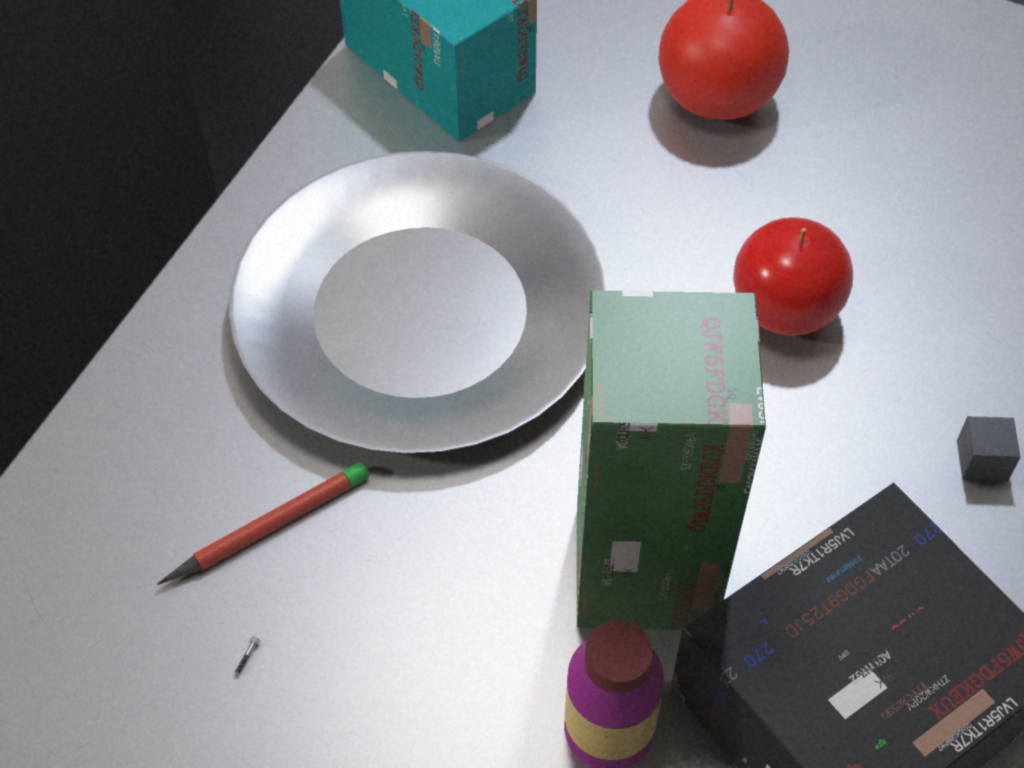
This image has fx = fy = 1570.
**Question:** So which is further, the bottle located at [613, 696] or the cube located at [988, 448]?
**Answer:** The cube

**Question:** what depth is pixel [811, 237] at
Roughly is fine. Don't use digits.
**Answer:** Eight hundred sixty-nine millimetres

**Question:** How much distance separates the camera from the pen located at [270, 521]? Roughly is fine. Don't use digits.
**Answer:** Eight hundred twenty-nine millimetres

**Question:** Measure how much further back pixel [979, 552] is relative to pixel [827, 717]. Roughly is fine. Don't use digits.
**Answer:** One hundred twenty-five millimetres

**Question:** How far is it from pixel [827, 717] over to the cube located at [988, 448]? Roughly is fine. Don't use digits.
**Answer:** Two hundred eight millimetres

**Question:** Which is the more distant of pixel [800, 702] and the plate located at [416, 301]?
**Answer:** The plate located at [416, 301]

